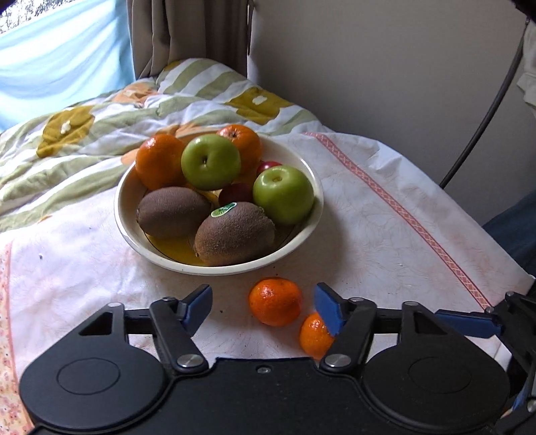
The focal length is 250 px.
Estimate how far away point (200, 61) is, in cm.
85.7
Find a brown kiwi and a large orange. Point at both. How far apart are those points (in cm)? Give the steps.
Brown kiwi: at (241, 234), depth ≈ 18.4 cm
Large orange: at (274, 298), depth ≈ 16.6 cm
Gap across the image ≈ 4.9 cm
Depth gap = 18.4 - 16.6 = 1.8 cm
Distance = √(gap across the image² + depth gap²) = √(4.9² + 1.8²) = 5.2 cm
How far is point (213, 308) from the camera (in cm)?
18.8
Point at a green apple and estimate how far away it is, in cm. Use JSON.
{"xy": [211, 159], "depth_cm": 20.2}
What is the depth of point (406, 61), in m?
0.546
